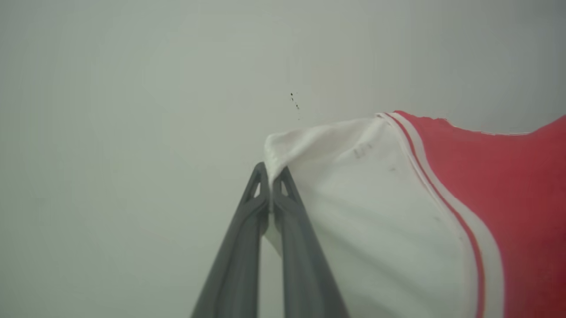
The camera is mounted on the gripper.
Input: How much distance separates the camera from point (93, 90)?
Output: approx. 0.427 m
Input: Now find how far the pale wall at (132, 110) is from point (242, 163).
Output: approx. 0.249 m
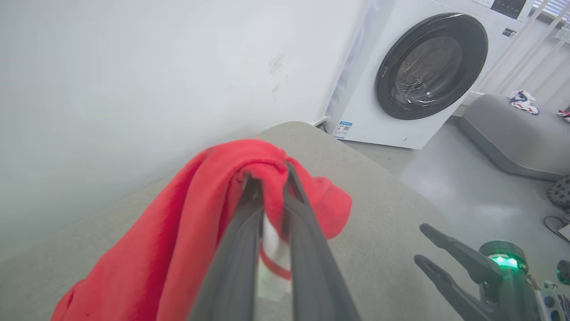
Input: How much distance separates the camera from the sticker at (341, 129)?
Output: approx. 1.065 m
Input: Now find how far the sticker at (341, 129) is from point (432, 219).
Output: approx. 0.640 m
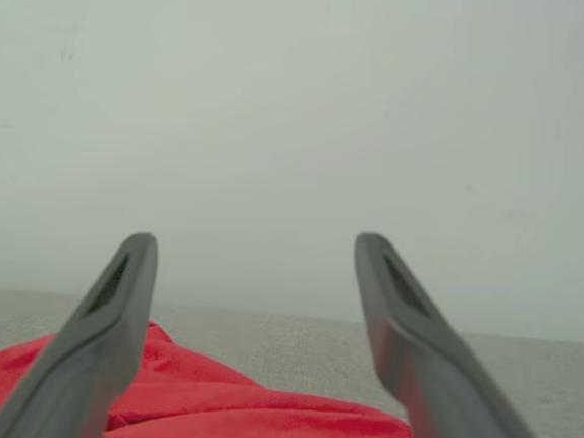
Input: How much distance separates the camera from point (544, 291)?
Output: approx. 0.626 m
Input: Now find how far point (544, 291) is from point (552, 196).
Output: approx. 0.121 m
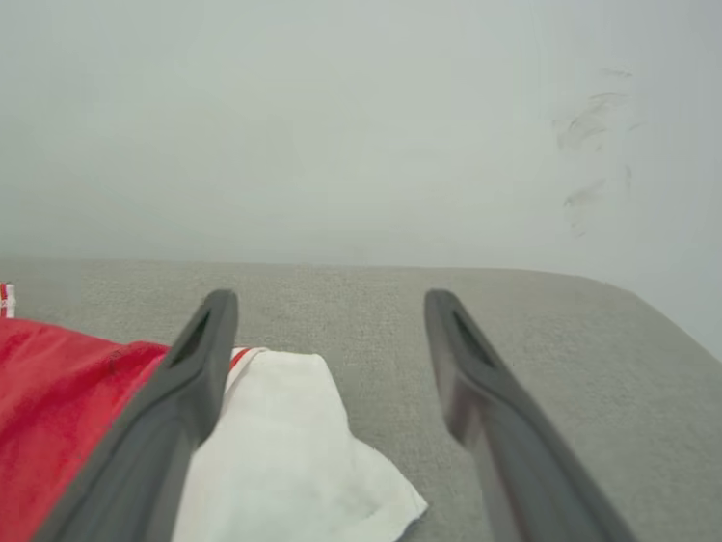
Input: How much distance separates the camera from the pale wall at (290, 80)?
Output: approx. 0.513 m
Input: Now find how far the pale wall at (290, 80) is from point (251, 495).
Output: approx. 0.443 m
